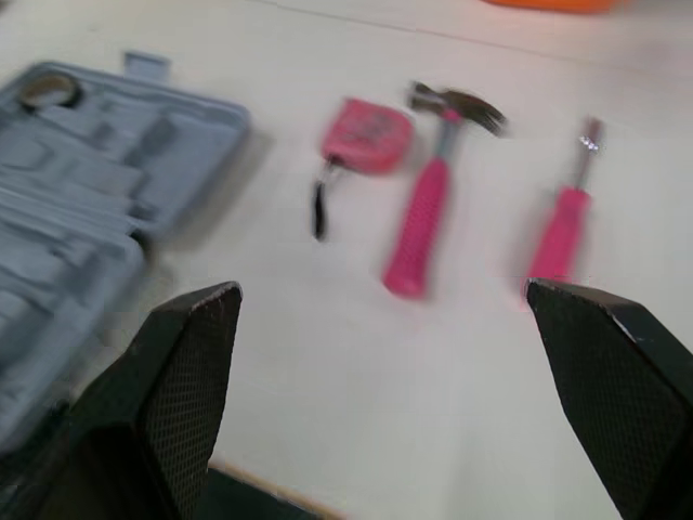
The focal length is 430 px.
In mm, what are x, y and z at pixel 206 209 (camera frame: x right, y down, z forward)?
(-91, -33, 270)

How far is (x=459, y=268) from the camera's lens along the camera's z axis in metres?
0.244

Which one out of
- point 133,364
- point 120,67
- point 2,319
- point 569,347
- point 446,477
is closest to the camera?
point 133,364

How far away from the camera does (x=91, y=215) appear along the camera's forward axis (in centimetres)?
25.3

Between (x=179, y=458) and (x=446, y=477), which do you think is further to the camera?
(x=446, y=477)

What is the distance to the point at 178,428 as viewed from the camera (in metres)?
0.065

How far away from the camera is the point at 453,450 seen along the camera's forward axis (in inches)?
7.26

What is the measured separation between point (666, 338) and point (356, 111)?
275 mm

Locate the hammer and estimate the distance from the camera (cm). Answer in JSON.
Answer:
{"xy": [427, 218], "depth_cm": 25.3}

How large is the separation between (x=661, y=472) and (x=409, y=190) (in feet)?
0.756

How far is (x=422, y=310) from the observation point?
0.753 feet

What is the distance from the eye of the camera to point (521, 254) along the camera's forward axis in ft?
0.811

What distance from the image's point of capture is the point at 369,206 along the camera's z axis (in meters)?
0.272

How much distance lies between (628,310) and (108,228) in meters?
0.257

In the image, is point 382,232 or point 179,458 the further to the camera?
point 382,232

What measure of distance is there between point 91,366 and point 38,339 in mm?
34

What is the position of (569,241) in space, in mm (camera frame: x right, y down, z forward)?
(124, -12, 237)

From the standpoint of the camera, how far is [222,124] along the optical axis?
0.311m
